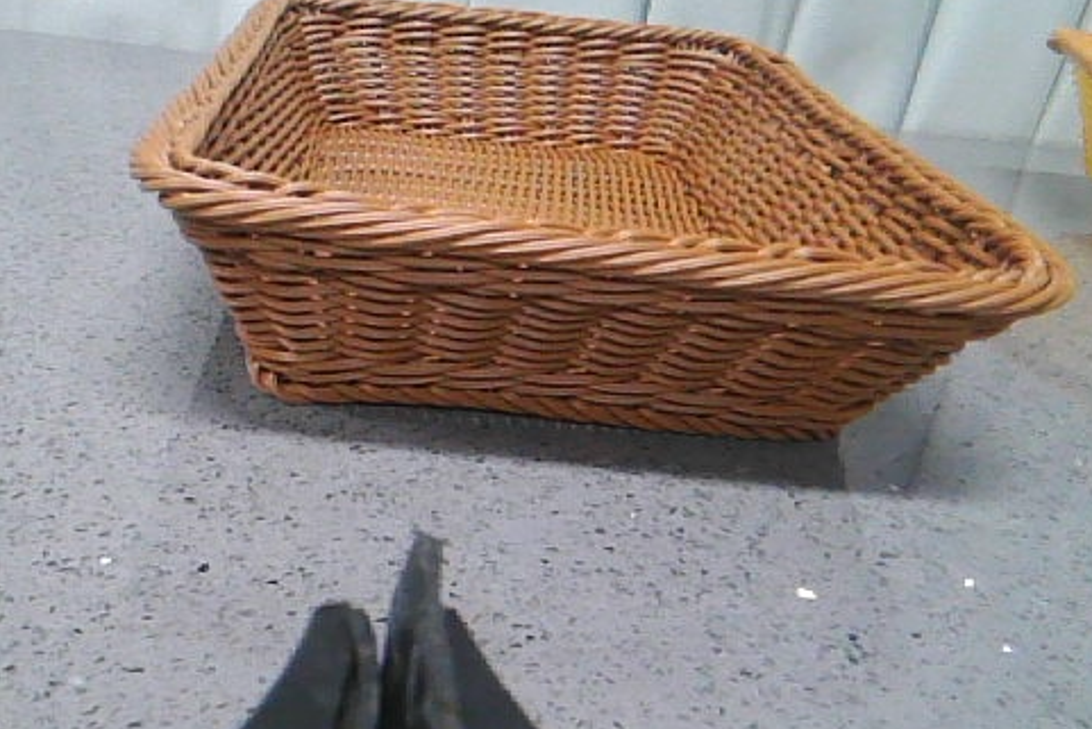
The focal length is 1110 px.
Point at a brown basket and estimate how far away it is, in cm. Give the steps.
Pixel: (577, 280)
Opposite edges: (142, 185), (1059, 255)
Span in pixels = √((1059 - 142)² + (255 - 185)²) = 920 px
Real span ≈ 23.3 cm
Distance = focal length × real span / span in pixels = 1110 × 23.3 / 920 = 28.1 cm
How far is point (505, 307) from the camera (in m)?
0.276
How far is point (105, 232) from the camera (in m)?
0.417
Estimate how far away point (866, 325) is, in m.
0.273
